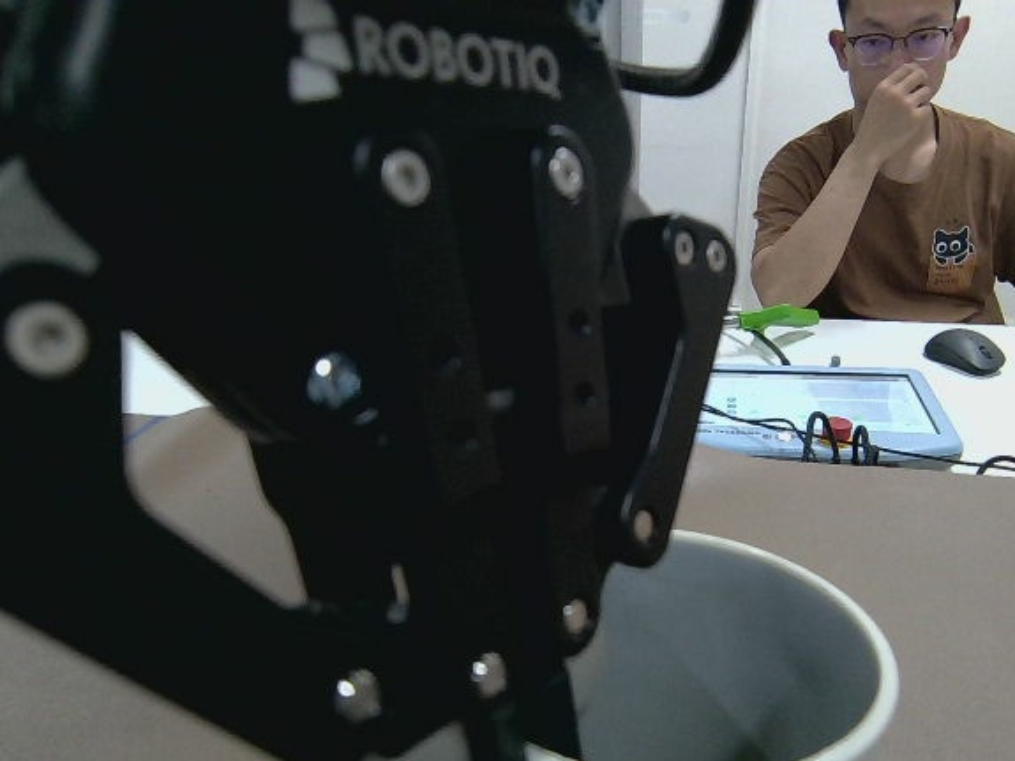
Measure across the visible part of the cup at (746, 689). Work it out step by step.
True size ≈ 5.3 cm
Endpoints: (576, 689), (897, 689)
Apparent size = 897 - 576 = 321 px
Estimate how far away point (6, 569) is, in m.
0.079
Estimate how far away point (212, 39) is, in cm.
8.7
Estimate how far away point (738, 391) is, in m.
0.954
